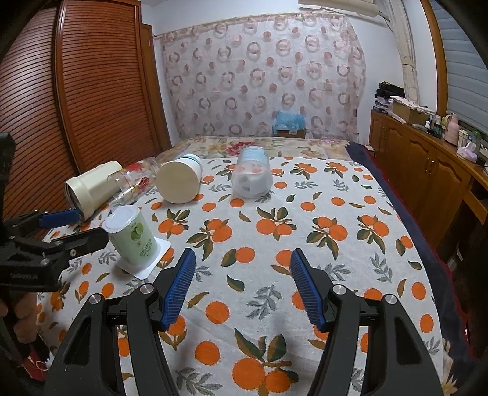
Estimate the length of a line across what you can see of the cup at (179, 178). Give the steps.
Real size ≈ 6.7 cm
Opposite edges: (172, 160), (190, 201)
Size in the image = √((190 − 172)² + (201 − 160)²) = 45 px
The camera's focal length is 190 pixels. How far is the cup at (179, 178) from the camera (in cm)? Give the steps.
Depth = focal length × real size / size in the image = 190 × 6.7 / 45 = 28.3 cm
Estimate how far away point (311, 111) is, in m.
1.782
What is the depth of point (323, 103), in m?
1.686
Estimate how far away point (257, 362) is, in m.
0.105
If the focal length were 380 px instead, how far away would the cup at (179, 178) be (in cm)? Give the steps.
Depth = focal length × real size / size in the image = 380 × 6.7 / 45 = 56.6 cm
